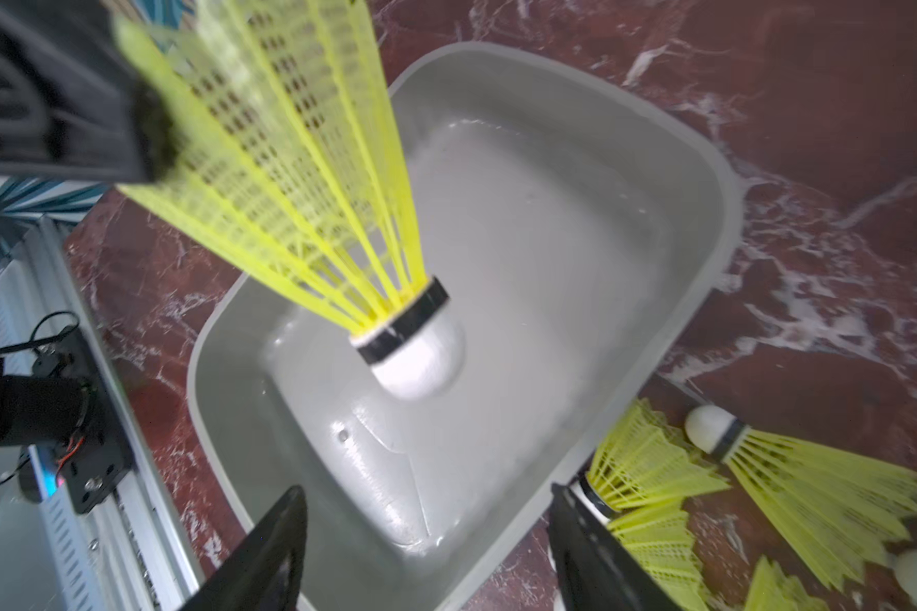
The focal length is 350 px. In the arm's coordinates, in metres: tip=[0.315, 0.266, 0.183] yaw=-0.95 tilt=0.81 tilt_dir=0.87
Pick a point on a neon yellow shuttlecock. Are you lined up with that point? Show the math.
Neon yellow shuttlecock: pixel (284, 186)
Where the gripper would land if lowered vertically: (485, 458)
Offset right in the picture ≈ -0.012 m
Offset up in the picture ≈ 0.057 m
Picture right, in the arm's axes = (cos(yaw), sin(yaw)) = (cos(-0.95), sin(-0.95)) = (0.582, -0.813)
Picture up, in the arm's axes = (-sin(yaw), cos(yaw)) = (0.813, 0.582)
Move = offset right × picture right + offset up × picture up = -0.012 × (0.582, -0.813) + 0.057 × (0.813, 0.582) = (0.039, 0.043) m
New position = tip + move = (0.315, 0.266) + (0.039, 0.043) = (0.354, 0.309) m
Distance to move = √(0.039² + 0.043²) = 0.058 m
Lined up (within 0.02 m)? 0.058 ≥ 0.02, so no
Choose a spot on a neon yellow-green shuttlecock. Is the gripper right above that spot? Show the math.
Neon yellow-green shuttlecock: pixel (779, 598)
Where the gripper would land if lowered vertically: (485, 458)
Offset right in the picture ≈ 0.141 m
Offset up in the picture ≈ -0.053 m
Picture right, in the arm's axes = (cos(yaw), sin(yaw)) = (cos(-0.95), sin(-0.95)) = (0.582, -0.813)
Picture up, in the arm's axes = (-sin(yaw), cos(yaw)) = (0.813, 0.582)
Move = offset right × picture right + offset up × picture up = 0.141 × (0.582, -0.813) + (-0.053) × (0.813, 0.582) = (0.039, -0.145) m
New position = tip + move = (0.315, 0.266) + (0.039, -0.145) = (0.354, 0.121) m
Distance to move = √(0.039² + (-0.145)²) = 0.150 m
Lined up (within 0.02 m)? 0.150 ≥ 0.02, so no
